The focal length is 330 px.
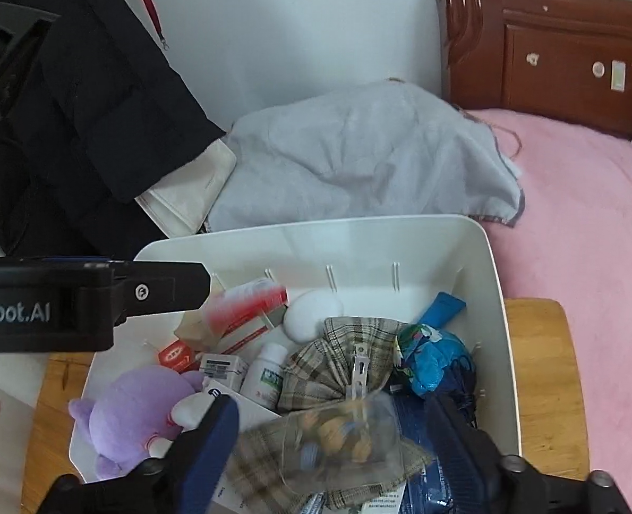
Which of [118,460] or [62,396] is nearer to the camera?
[118,460]

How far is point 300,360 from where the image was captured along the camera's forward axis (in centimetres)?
24.5

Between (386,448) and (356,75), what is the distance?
33.00 inches

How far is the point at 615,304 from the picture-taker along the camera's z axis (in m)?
0.323

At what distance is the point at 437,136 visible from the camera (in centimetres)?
49.8

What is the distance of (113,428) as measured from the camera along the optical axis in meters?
0.171

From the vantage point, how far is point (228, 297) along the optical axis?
0.933 ft

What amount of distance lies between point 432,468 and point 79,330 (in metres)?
0.207

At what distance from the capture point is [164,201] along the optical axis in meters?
0.495

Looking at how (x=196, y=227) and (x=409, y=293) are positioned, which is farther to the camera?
(x=196, y=227)

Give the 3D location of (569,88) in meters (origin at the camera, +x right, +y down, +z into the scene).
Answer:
(0.583, -0.440, 0.539)

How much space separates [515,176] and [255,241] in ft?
1.478

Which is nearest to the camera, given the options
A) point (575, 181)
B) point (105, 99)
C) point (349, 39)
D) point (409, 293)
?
point (409, 293)

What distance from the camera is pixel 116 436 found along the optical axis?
0.555 feet

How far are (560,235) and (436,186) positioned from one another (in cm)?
22.3

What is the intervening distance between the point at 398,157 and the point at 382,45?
0.392 metres

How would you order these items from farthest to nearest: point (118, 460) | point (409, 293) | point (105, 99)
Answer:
point (105, 99) > point (409, 293) > point (118, 460)

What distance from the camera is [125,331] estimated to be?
0.869 ft

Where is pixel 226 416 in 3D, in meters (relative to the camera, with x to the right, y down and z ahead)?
(-0.030, 0.051, 0.096)

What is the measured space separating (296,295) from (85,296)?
9.17 inches

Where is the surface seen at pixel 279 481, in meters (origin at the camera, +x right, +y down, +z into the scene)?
(-0.024, 0.132, 0.163)

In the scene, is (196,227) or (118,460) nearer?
(118,460)

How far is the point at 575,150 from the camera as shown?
0.525 m
